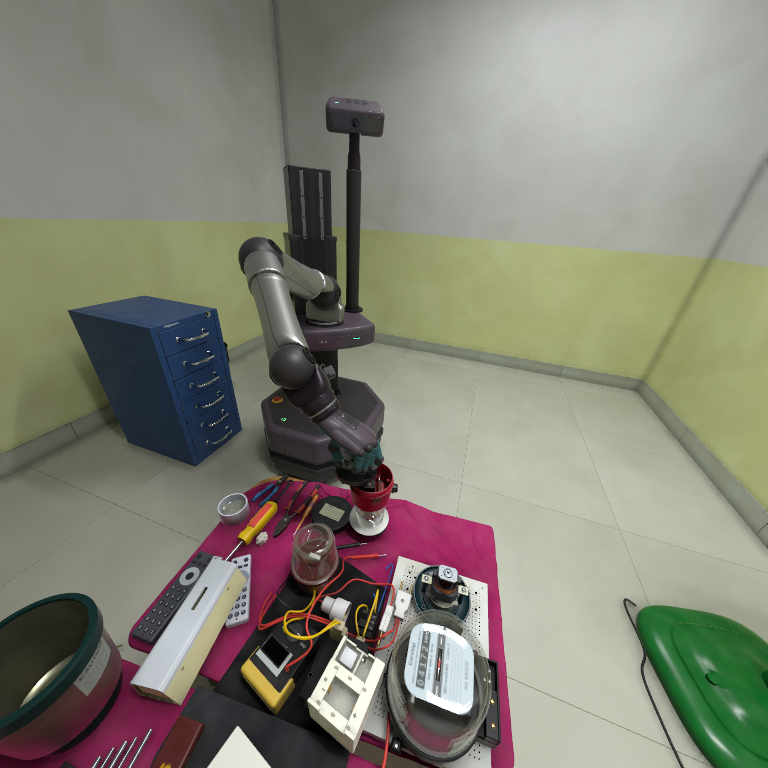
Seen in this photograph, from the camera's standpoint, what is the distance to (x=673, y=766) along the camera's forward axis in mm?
637

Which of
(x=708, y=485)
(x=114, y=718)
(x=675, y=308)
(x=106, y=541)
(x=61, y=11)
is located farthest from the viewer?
(x=675, y=308)

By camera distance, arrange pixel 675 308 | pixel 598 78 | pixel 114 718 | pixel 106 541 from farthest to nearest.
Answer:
pixel 675 308
pixel 598 78
pixel 106 541
pixel 114 718

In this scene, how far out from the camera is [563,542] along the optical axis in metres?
1.08

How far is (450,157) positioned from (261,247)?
6.068ft

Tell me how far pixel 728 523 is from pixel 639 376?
3.911 ft

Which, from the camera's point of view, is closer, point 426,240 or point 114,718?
point 114,718

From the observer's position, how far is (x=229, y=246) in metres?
1.94

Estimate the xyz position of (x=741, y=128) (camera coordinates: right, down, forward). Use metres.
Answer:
(1.787, -1.277, 1.487)

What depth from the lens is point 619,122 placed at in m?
1.61

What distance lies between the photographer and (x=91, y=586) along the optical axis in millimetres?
862

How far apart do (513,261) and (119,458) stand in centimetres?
248.0

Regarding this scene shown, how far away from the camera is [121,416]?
1.29 m

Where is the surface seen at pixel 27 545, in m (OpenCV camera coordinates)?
(-1.139, 0.516, 0.950)

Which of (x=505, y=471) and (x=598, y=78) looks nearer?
(x=505, y=471)

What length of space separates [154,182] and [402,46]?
5.316ft

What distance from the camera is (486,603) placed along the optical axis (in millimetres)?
543

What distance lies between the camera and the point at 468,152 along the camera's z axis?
187.6 cm

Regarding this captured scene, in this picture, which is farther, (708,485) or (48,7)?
(708,485)

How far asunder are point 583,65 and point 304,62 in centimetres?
166.9

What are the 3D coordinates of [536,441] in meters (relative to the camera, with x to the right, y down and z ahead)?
(0.811, 0.306, 1.582)

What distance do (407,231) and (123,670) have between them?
2.40 meters

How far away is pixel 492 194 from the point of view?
6.336ft
